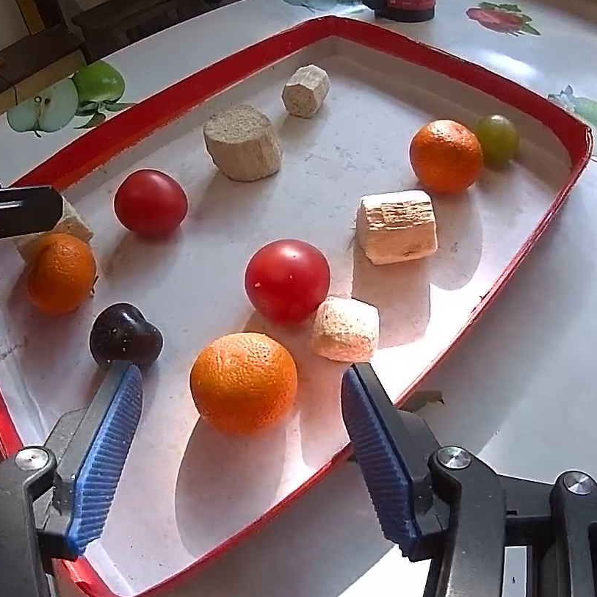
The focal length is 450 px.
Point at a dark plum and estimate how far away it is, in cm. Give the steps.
Pixel: (123, 334)
Edge pixels: (89, 334), (161, 334)
Span in pixels = 161 - 89 = 72 px
Actual span ~ 2.8 cm
Distance from the camera = focal length * actual span / span in pixels = 450 * 2.8 / 72 = 17.5 cm
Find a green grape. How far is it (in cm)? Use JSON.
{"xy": [497, 141], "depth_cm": 19.8}
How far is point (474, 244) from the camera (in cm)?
18.4
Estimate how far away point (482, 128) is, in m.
0.204
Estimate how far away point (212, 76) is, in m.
0.265
